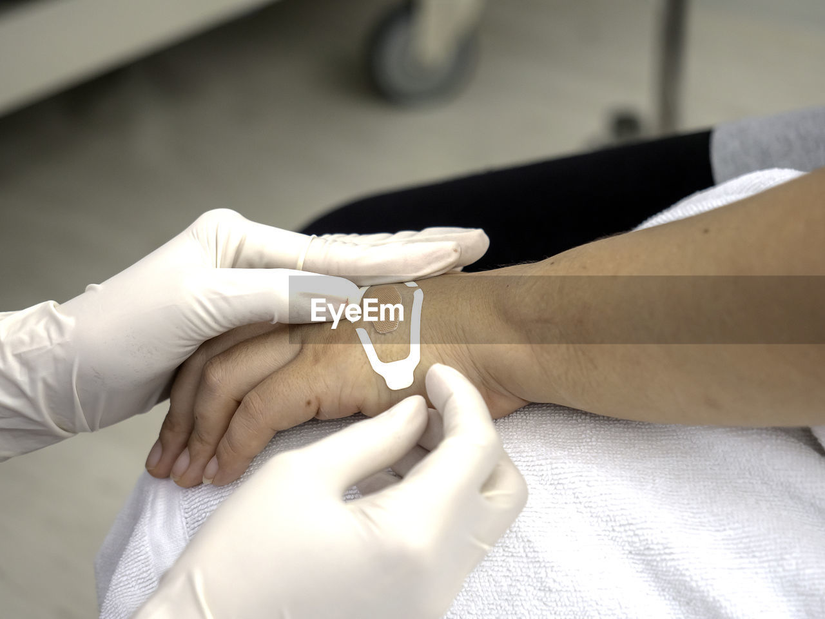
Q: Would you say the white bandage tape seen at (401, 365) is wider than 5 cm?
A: No
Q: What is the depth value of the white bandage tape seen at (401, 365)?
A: About 49.9 cm
